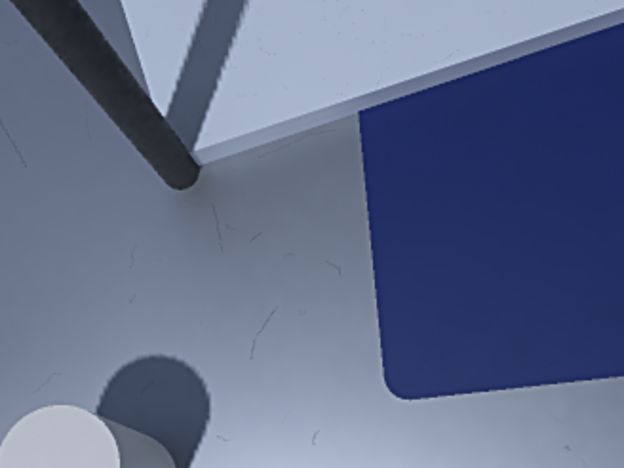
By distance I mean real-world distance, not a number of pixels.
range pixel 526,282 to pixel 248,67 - 4.8 in.
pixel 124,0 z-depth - 20.8 in.
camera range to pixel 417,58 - 20.1 in.
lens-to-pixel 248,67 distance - 20.4 in.
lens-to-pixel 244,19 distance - 20.5 in.
